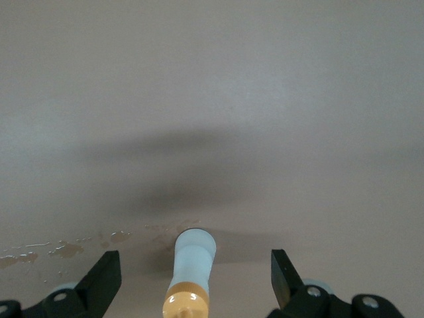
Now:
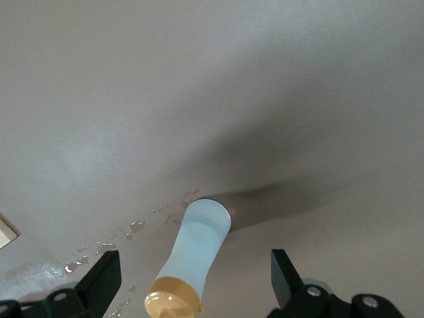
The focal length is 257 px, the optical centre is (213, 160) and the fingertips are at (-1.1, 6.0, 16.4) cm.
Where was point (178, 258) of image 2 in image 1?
[190, 269]
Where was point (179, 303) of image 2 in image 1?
[201, 304]
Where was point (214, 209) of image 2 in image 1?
[208, 239]
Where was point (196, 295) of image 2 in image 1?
[208, 301]
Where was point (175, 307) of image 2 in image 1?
[194, 308]
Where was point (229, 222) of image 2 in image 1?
[215, 255]
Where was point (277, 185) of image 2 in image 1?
[258, 235]
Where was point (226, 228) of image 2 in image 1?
[213, 258]
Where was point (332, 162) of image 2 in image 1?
[303, 229]
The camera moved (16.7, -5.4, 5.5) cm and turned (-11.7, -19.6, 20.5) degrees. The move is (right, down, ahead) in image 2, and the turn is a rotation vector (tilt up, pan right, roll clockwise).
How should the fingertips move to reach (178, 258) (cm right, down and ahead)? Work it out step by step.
In image 1: (190, 269)
Lens distortion: small
Without the rotation = (190, 269) rotated by (11.7, 19.6, -20.5) degrees = (307, 201)
Parallax in x = 307 - 178 = 129 px
Pixels from centre = 307 - 213 = 94 px
Depth = (focal length * move right - pixels from centre * move ahead) / parallax = (257 * 16.7 - 94 * 5.5) / 129 = (4291.9 - 517) / 129 = 3774.9 / 129 = 29.3 cm
Right of the camera ≈ -4.0 cm
Down from the camera ≈ 11.3 cm
Offset = (right, down, depth) - fingertips = (-4.0, 11.3, 29.3) - (-1.1, 6.0, 16.4) = (-2.9, 5.3, 12.9) cm
Between the fingers? no
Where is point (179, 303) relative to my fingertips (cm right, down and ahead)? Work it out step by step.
In image 1: (201, 304)
Lens distortion: small
Without the rotation = (201, 304) rotated by (11.7, 19.6, -20.5) degrees = (329, 229)
Parallax in x = 329 - 179 = 150 px
Pixels from centre = 329 - 213 = 116 px
Depth = (focal length * move right - pixels from centre * move ahead) / parallax = (257 * 16.7 - 116 * 5.5) / 150 = (4291.9 - 638) / 150 = 3653.9 / 150 = 24.4 cm
Right of the camera ≈ -3.2 cm
Down from the camera ≈ 13.8 cm
Offset = (right, down, depth) - fingertips = (-3.2, 13.8, 24.4) - (-1.1, 6.0, 16.4) = (-2.1, 7.8, 8.0) cm
Between the fingers? no
